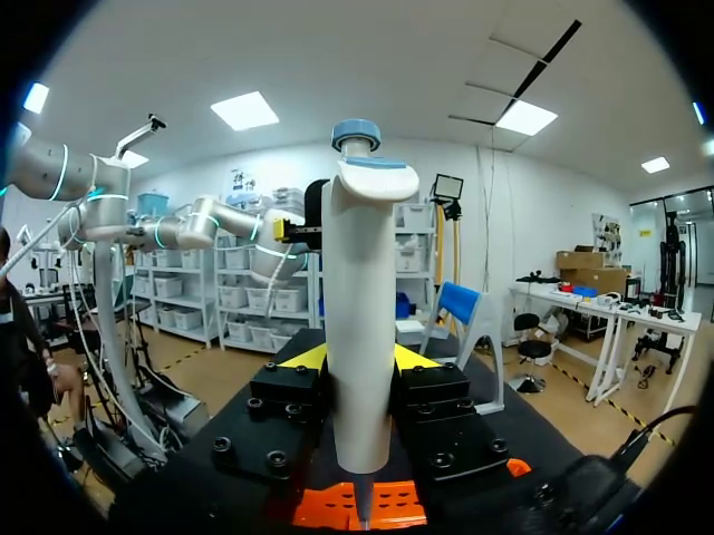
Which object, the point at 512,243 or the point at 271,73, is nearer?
the point at 271,73

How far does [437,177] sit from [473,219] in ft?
3.602

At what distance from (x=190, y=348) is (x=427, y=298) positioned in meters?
2.941

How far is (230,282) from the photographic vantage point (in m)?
2.762

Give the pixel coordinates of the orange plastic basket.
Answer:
[334, 506]

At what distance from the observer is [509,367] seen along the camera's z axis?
6.107ft

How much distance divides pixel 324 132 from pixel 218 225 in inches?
92.15

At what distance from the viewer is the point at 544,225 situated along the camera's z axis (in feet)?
8.587

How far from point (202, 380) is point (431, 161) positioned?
3.470 meters

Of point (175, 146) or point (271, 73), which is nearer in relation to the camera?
point (271, 73)

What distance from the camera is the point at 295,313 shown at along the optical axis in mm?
2236

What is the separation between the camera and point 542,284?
1.881 metres

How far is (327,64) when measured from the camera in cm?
138.6

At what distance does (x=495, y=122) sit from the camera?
201.4 centimetres

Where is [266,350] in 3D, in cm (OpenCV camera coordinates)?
(-102.1, 96.0, 223.0)

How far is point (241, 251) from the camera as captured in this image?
2325 mm

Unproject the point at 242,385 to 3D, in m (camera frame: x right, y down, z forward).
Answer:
(-1.033, 1.081, 1.640)

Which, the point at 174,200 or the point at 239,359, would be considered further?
the point at 174,200
